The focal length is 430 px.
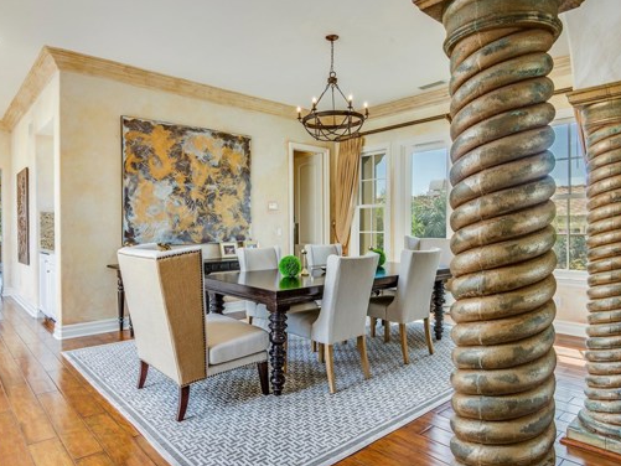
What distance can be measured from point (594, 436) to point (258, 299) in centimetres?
203

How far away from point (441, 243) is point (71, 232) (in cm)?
408

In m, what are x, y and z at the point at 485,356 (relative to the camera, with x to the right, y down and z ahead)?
(0.38, 0.27, 0.93)

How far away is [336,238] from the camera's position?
6920 mm

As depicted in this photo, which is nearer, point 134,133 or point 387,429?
point 387,429

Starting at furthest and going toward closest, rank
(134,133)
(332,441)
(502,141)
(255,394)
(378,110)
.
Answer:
(378,110) → (134,133) → (255,394) → (332,441) → (502,141)

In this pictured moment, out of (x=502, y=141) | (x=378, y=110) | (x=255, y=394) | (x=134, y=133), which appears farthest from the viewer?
(x=378, y=110)

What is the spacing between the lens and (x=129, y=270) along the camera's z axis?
2607mm

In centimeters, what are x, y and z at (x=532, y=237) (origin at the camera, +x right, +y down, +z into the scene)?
(47, 1, 93)

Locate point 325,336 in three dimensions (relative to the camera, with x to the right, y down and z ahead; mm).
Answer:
(102, 720, 2982)

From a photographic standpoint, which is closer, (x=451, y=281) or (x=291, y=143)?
(x=451, y=281)

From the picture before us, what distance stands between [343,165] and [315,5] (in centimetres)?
351

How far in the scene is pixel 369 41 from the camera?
13.4 feet

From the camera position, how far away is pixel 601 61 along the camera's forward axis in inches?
90.8

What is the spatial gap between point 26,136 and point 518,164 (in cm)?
654

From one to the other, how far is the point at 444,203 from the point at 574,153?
1588 millimetres

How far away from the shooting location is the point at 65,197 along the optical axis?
435 cm

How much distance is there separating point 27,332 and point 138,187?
1.95 meters

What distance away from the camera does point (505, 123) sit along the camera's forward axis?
0.92 metres

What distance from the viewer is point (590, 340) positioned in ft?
7.42

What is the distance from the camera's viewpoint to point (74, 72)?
4.37m

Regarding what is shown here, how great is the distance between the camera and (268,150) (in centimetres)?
611

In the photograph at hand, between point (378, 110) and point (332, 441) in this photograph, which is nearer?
point (332, 441)
